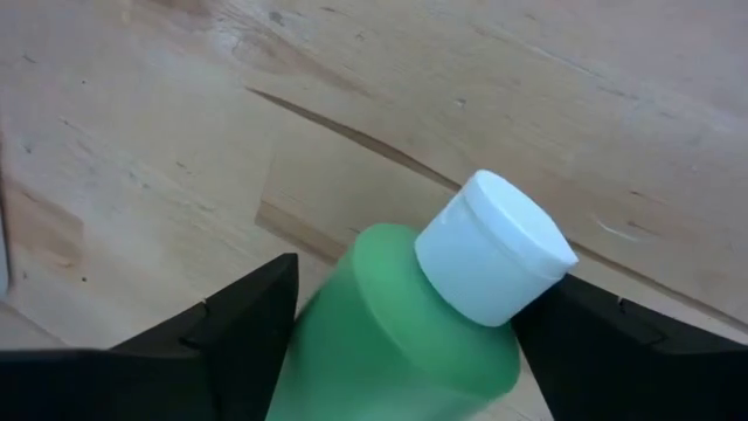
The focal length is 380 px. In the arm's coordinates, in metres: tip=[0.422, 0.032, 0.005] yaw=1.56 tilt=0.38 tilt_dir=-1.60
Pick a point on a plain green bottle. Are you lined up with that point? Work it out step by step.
Plain green bottle: pixel (395, 358)
Where the gripper would land: (408, 271)
Offset right in the picture ≈ 0.008 m (measured in the arm's xy plane; from this camera angle, the point appears left of the landing spot)
Offset up in the picture ≈ 0.001 m
Picture right, in the arm's axes = (cos(yaw), sin(yaw)) = (cos(1.56), sin(1.56)) = (0.011, 1.000)
Picture up, in the arm's axes = (-sin(yaw), cos(yaw)) = (-1.000, 0.011)
Move = offset right × picture right + offset up × picture up = 0.008 × (0.011, 1.000) + 0.001 × (-1.000, 0.011) = (-0.001, 0.008) m
Target = tip + move = (0.422, 0.032) + (-0.001, 0.008) = (0.421, 0.040) m
Length of the move = √((-0.001)² + 0.008²) = 0.008 m
Lined up (within 0.02 m)? 0.008 < 0.02, so yes
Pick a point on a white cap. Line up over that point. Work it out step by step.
White cap: pixel (494, 253)
Where the gripper would land: (408, 271)
Offset right in the picture ≈ 0.024 m
Offset up in the picture ≈ 0.020 m
Picture right, in the arm's axes = (cos(yaw), sin(yaw)) = (cos(1.56), sin(1.56)) = (0.011, 1.000)
Picture up, in the arm's axes = (-sin(yaw), cos(yaw)) = (-1.000, 0.011)
Move = offset right × picture right + offset up × picture up = 0.024 × (0.011, 1.000) + 0.020 × (-1.000, 0.011) = (-0.020, 0.024) m
Target = tip + move = (0.422, 0.032) + (-0.020, 0.024) = (0.402, 0.056) m
Length of the move = √((-0.020)² + 0.024²) = 0.031 m
Lined up before the move (within 0.02 m)? 0.031 ≥ 0.02, so no
